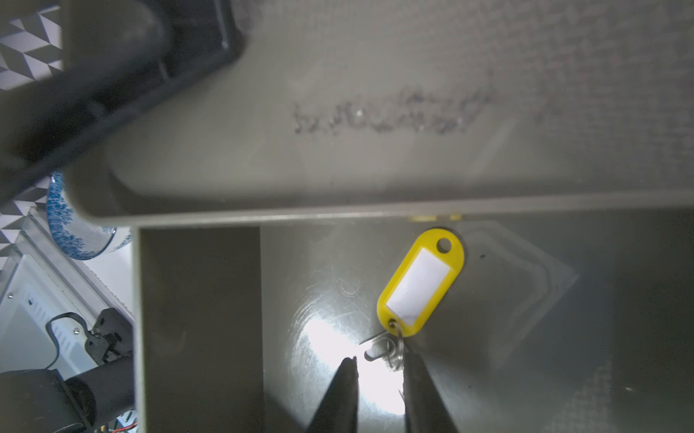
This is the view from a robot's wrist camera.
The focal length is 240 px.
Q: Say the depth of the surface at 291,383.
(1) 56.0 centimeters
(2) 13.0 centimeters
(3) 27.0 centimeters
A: 2
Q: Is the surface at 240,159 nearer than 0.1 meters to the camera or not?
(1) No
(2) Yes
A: 2
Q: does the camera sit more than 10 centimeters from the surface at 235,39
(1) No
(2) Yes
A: 1
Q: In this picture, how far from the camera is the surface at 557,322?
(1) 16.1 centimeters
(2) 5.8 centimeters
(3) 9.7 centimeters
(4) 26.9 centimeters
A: 3
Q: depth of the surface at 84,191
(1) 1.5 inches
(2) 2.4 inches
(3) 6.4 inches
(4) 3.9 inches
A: 2
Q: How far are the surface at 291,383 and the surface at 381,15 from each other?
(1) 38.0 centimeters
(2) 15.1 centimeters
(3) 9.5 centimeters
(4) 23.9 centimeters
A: 2
